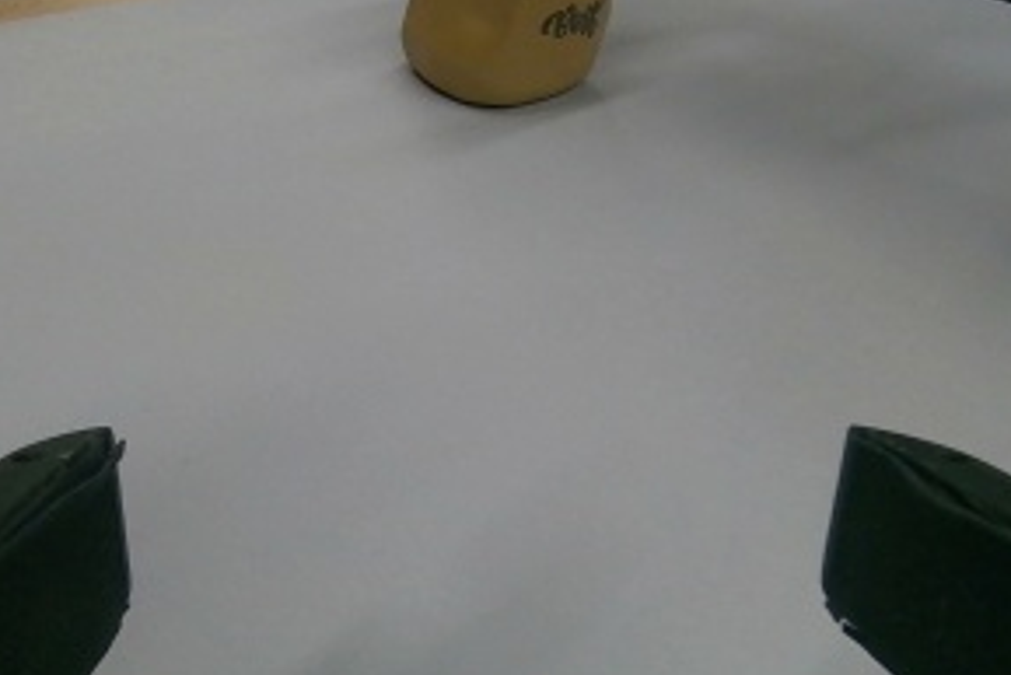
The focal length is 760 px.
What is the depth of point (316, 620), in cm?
14.6
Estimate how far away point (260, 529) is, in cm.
15.9
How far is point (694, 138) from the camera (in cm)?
30.6
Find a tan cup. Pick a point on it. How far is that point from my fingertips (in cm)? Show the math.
Where the fingertips would meet: at (460, 463), depth ≈ 11.4 cm
Tan cup: at (502, 47), depth ≈ 28.6 cm
Ahead = object depth − fingertip depth = 28.6 − 11.4 = 17.2 cm
Right of the fingertips ≈ 3.0 cm
Down from the fingertips ≈ -14.6 cm
Total distance = √(ahead² + right² + down²) = √(17.2² + 3.0² + (-14.6)²) = 22.8 cm
